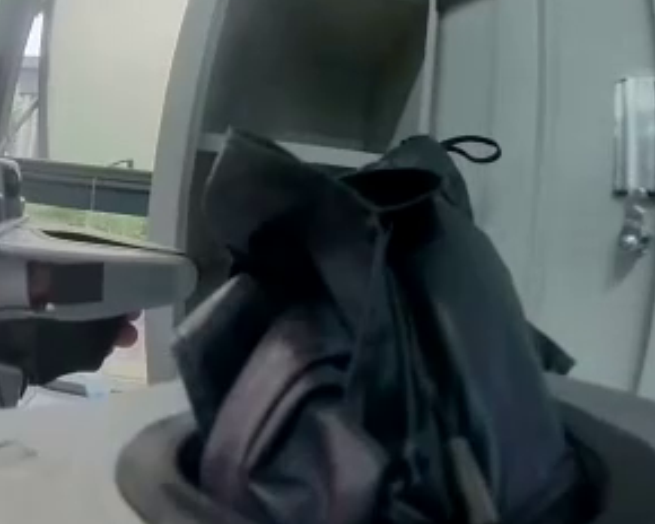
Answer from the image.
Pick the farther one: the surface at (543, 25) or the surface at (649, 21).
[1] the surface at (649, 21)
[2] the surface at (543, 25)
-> [2]
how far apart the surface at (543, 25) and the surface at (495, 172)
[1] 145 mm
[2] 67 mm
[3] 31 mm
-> [1]
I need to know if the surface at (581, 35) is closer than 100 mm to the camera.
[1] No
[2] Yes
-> [1]
